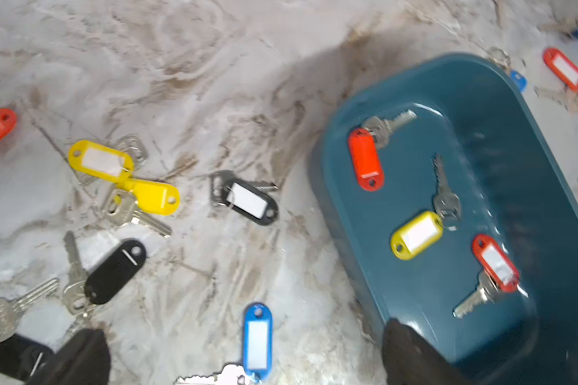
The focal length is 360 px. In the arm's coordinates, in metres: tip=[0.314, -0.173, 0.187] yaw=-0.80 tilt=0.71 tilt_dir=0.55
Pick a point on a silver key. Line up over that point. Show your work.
Silver key: pixel (123, 212)
Spot straight below the gripper: (204, 269)
Offset right in the picture ≈ -0.059 m
Offset up in the picture ≈ 0.039 m
Picture right, in the arm's axes = (cos(yaw), sin(yaw)) = (cos(-0.80), sin(-0.80)) = (0.697, -0.717)
Picture up, in the arm's axes = (-sin(yaw), cos(yaw)) = (0.717, 0.697)
Move = offset right × picture right + offset up × picture up = -0.059 × (0.697, -0.717) + 0.039 × (0.717, 0.697) = (-0.013, 0.069) m
New position = tip + move = (0.314, -0.173) + (-0.013, 0.069) = (0.301, -0.104) m
Length of the move = √((-0.013)² + 0.069²) = 0.070 m
Lined up before moving (within 0.02 m)? 0.070 ≥ 0.02, so no
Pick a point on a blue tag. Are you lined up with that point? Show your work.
Blue tag: pixel (257, 338)
Spot straight below the gripper: (204, 269)
Offset right in the picture ≈ 0.040 m
Offset up in the picture ≈ -0.045 m
Picture right, in the arm's axes = (cos(yaw), sin(yaw)) = (cos(-0.80), sin(-0.80)) = (0.697, -0.717)
Picture up, in the arm's axes = (-sin(yaw), cos(yaw)) = (0.717, 0.697)
Move = offset right × picture right + offset up × picture up = 0.040 × (0.697, -0.717) + (-0.045) × (0.717, 0.697) = (-0.004, -0.060) m
New position = tip + move = (0.314, -0.173) + (-0.004, -0.060) = (0.310, -0.233) m
Length of the move = √((-0.004)² + (-0.060)²) = 0.060 m
Lined up (within 0.02 m)? 0.060 ≥ 0.02, so no
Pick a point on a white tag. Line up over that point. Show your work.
White tag: pixel (243, 199)
Spot straight below the gripper: (204, 269)
Offset right in the picture ≈ 0.030 m
Offset up in the picture ≈ 0.048 m
Picture right, in the arm's axes = (cos(yaw), sin(yaw)) = (cos(-0.80), sin(-0.80)) = (0.697, -0.717)
Picture up, in the arm's axes = (-sin(yaw), cos(yaw)) = (0.717, 0.697)
Move = offset right × picture right + offset up × picture up = 0.030 × (0.697, -0.717) + 0.048 × (0.717, 0.697) = (0.055, 0.012) m
New position = tip + move = (0.314, -0.173) + (0.055, 0.012) = (0.369, -0.161) m
Length of the move = √(0.055² + 0.012²) = 0.056 m
Lined up before moving (within 0.02 m)? 0.056 ≥ 0.02, so no
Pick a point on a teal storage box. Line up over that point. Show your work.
Teal storage box: pixel (543, 349)
Spot straight below the gripper: (204, 269)
Offset right in the picture ≈ 0.265 m
Offset up in the picture ≈ -0.060 m
Picture right, in the arm's axes = (cos(yaw), sin(yaw)) = (cos(-0.80), sin(-0.80)) = (0.697, -0.717)
Picture up, in the arm's axes = (-sin(yaw), cos(yaw)) = (0.717, 0.697)
Move = offset right × picture right + offset up × picture up = 0.265 × (0.697, -0.717) + (-0.060) × (0.717, 0.697) = (0.142, -0.232) m
New position = tip + move = (0.314, -0.173) + (0.142, -0.232) = (0.456, -0.405) m
Length of the move = √(0.142² + (-0.232)²) = 0.272 m
Lined up before moving (within 0.02 m)? 0.272 ≥ 0.02, so no
